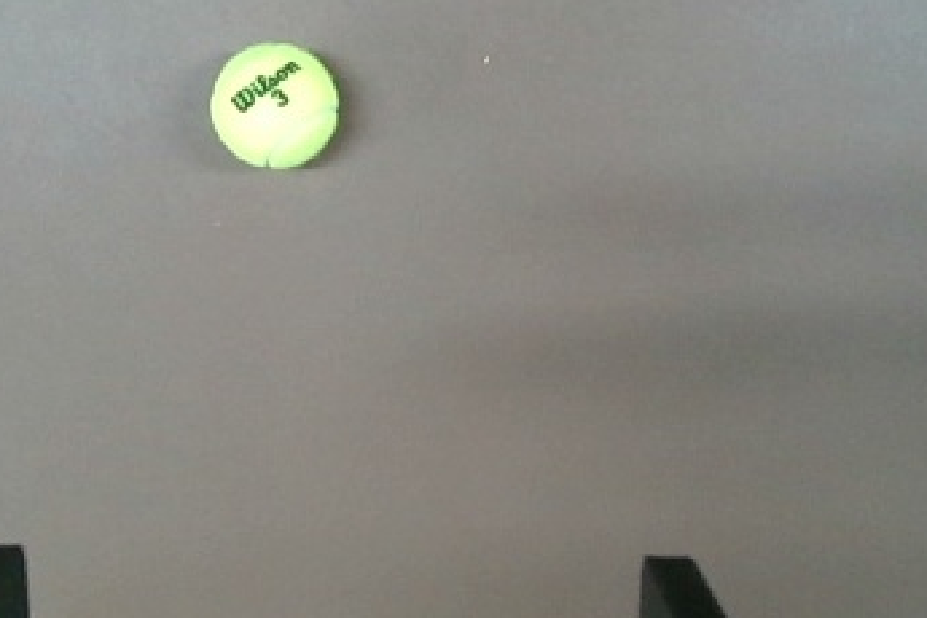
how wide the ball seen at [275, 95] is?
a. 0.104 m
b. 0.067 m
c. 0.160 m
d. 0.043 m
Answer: b. 0.067 m
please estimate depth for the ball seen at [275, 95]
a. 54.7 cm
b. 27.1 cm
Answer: a. 54.7 cm
